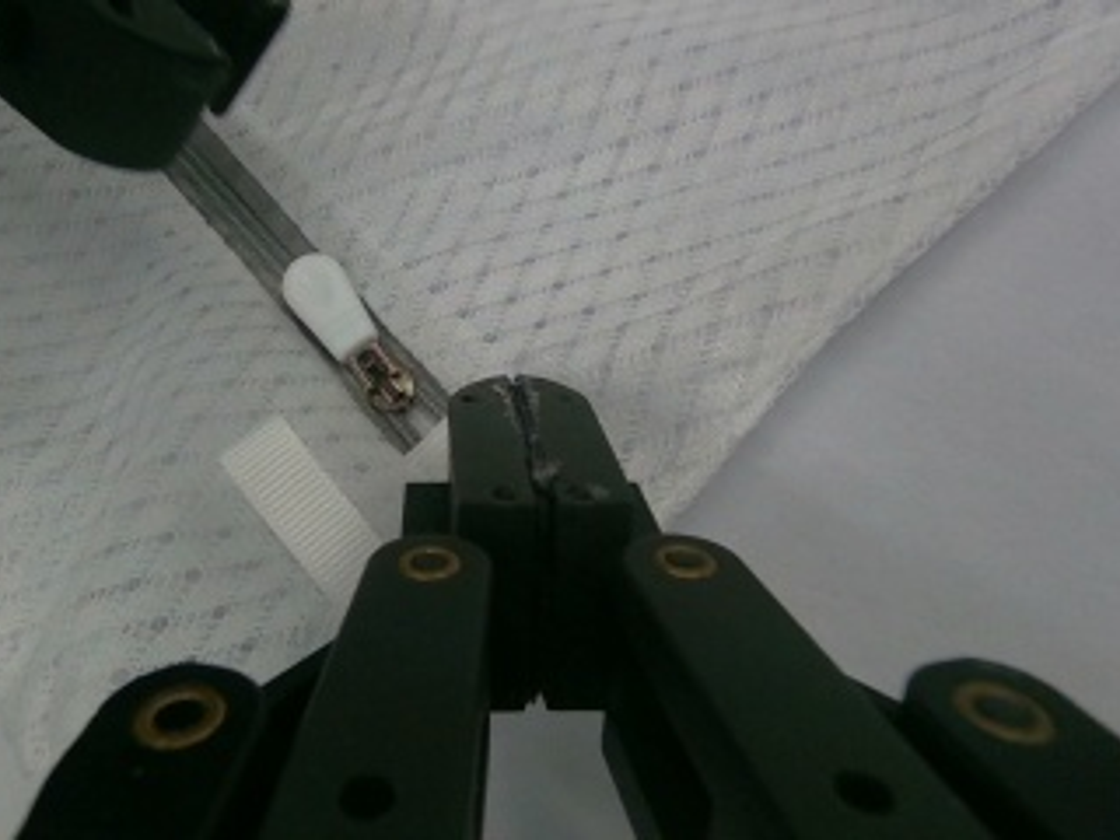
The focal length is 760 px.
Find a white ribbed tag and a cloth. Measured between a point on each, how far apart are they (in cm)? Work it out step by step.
White ribbed tag: at (316, 523), depth ≈ 11.7 cm
Cloth: at (621, 187), depth ≈ 13.0 cm
Difference across the image ≈ 7.4 cm
Depth difference = 13.0 − 11.7 = 1.3 cm
Distance = √(difference across the image² + depth difference²) = √(7.4² + 1.3²) = 7.5 cm
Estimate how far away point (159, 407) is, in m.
0.13
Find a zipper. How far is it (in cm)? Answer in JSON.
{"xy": [393, 386], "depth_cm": 12.2}
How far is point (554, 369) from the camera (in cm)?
11.9
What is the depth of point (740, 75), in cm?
13.3
